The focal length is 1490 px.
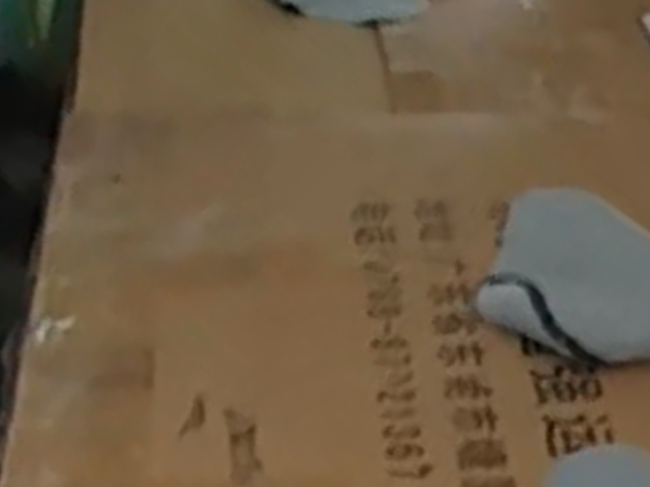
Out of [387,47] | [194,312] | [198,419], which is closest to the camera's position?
[198,419]

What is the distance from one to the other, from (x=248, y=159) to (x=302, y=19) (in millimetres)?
346

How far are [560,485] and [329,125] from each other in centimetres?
57.0

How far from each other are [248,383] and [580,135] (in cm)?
52.8

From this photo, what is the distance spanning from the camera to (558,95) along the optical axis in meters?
1.699

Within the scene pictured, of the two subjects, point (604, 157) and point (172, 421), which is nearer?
point (172, 421)

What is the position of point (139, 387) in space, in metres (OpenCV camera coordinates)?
(-0.158, 0.123, 1.297)

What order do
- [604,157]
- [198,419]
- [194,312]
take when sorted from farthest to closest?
[604,157], [194,312], [198,419]

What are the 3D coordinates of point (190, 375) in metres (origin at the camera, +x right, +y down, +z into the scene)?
(-0.115, 0.112, 1.291)

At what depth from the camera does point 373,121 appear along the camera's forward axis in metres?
1.621

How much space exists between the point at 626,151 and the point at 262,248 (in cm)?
42.4

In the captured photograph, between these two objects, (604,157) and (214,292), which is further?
(604,157)

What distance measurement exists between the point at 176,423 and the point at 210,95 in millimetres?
519

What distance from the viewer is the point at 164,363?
130.3 cm

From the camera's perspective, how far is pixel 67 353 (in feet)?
4.444

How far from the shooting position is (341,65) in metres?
1.736

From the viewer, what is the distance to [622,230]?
1.414m

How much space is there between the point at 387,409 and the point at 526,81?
592 millimetres

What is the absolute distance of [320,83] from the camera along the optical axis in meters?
1.686

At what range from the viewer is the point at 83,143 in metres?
1.582

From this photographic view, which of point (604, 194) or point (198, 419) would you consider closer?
point (198, 419)

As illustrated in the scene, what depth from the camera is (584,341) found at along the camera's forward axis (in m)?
1.307

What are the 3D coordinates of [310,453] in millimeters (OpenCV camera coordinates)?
(-11, 170, 1221)
